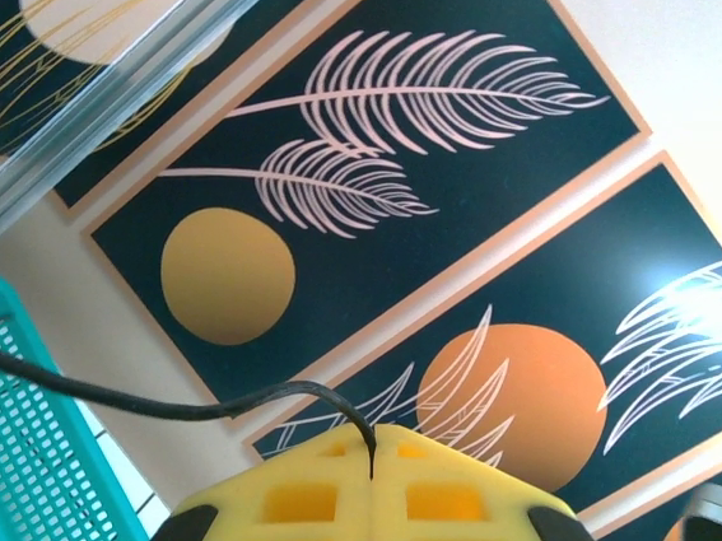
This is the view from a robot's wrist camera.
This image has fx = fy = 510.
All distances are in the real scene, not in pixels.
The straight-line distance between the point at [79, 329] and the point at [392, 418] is 17 in.
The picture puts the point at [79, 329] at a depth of 27 in.
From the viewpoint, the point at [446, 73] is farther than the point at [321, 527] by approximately 20 in.
